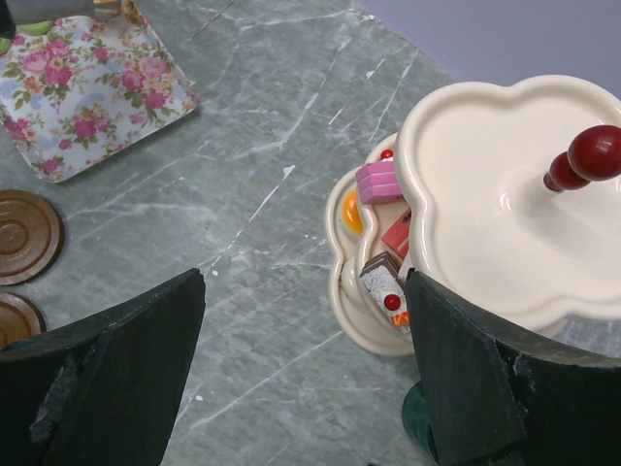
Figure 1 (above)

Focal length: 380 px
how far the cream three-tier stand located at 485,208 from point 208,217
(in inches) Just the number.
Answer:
12.9
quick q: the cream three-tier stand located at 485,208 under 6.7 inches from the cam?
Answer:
No
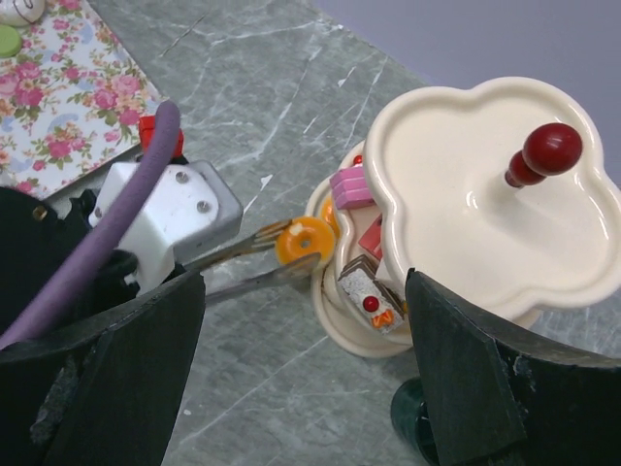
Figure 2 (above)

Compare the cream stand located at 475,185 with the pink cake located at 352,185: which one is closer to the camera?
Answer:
cream stand
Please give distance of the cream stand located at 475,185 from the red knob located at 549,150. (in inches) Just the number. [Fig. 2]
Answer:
2.9
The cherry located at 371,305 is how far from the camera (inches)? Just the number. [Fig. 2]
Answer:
12.6
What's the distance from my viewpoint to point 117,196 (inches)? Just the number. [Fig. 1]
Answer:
18.3
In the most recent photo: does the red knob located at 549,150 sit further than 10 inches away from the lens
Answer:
No
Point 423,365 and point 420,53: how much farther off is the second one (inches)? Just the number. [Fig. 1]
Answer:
18.0
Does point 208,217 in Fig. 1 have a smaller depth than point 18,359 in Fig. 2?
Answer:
No
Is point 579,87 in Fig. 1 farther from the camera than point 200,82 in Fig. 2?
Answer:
No
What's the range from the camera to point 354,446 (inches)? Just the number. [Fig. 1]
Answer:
17.6
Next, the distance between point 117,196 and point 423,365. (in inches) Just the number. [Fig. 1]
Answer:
17.6
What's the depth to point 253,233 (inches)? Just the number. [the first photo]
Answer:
18.9
